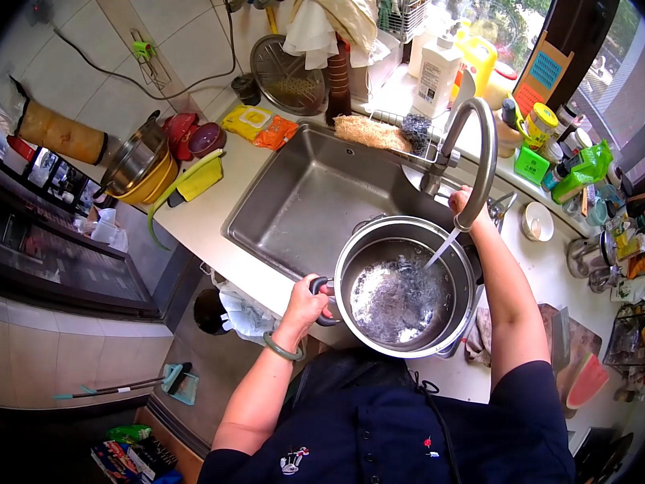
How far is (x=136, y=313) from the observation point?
1142 millimetres

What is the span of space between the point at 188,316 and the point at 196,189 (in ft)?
3.409

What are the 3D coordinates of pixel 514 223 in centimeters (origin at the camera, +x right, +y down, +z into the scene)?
(53.5, -4.6, 53.8)

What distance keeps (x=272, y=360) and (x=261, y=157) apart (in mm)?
564

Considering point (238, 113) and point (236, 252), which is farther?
point (238, 113)

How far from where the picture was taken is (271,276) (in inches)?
23.88

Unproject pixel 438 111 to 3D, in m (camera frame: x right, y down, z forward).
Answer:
(0.311, -0.348, 0.545)

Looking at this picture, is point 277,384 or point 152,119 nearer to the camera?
point 277,384

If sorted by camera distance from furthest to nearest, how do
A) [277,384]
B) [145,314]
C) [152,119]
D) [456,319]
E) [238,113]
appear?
[145,314], [238,113], [152,119], [456,319], [277,384]

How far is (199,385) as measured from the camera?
1223mm

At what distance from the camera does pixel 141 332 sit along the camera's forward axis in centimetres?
106.0

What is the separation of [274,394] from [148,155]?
673mm

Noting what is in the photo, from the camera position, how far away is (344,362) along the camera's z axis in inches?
16.28

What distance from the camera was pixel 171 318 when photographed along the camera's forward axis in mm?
1371

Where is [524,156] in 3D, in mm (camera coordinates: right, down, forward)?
(529, -219, 460)

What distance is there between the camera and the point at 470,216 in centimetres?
31.0

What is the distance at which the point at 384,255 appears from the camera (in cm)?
57.4

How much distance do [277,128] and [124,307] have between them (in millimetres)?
1356

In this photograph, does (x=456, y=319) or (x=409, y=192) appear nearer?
(x=456, y=319)

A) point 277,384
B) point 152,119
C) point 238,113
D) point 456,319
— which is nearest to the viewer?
point 277,384

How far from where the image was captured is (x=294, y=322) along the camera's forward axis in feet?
1.241

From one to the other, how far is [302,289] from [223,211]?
1.259 ft

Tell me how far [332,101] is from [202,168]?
423mm
